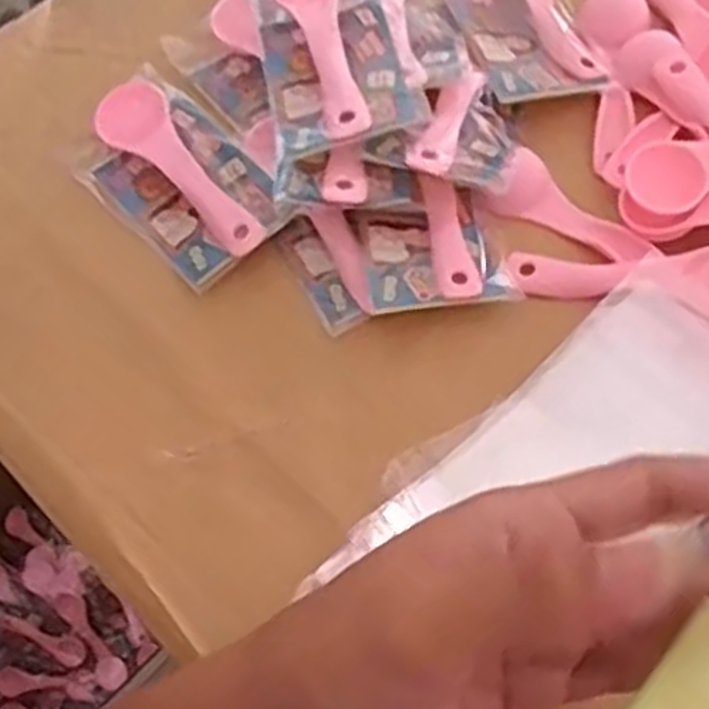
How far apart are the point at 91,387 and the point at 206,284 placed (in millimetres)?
70

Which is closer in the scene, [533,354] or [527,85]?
[533,354]

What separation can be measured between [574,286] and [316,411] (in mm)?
132

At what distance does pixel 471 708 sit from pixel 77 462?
0.22 meters

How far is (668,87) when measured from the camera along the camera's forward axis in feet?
1.51

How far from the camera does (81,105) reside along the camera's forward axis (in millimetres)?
497

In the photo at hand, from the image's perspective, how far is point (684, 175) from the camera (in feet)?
1.39

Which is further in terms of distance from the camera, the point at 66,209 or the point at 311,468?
the point at 66,209

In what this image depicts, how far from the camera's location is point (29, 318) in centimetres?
44.0

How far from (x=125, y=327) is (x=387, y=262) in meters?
0.12

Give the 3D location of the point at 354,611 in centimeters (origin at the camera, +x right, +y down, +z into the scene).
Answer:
(0.0, 6.6, 22.7)

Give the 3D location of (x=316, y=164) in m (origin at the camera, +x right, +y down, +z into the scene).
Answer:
(-0.016, -0.082, 0.437)

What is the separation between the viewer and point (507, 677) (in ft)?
0.87

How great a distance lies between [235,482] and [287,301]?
0.297 feet

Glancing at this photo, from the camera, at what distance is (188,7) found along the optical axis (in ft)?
1.70

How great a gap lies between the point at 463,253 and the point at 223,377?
123mm

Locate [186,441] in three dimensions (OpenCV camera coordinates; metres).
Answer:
(-0.072, 0.040, 0.404)

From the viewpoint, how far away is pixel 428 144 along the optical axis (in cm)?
43.4

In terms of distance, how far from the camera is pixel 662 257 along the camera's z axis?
0.42 meters

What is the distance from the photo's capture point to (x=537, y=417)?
38.5cm
